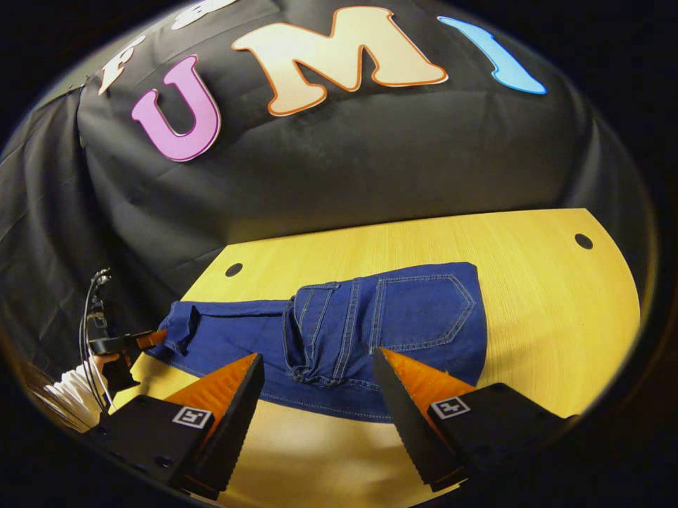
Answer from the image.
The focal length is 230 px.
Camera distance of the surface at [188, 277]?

78.9 centimetres.

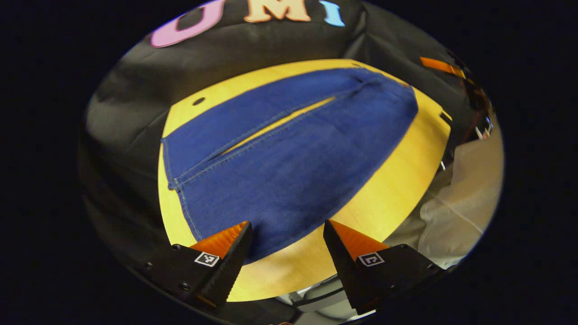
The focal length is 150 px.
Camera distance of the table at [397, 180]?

18.2 centimetres.

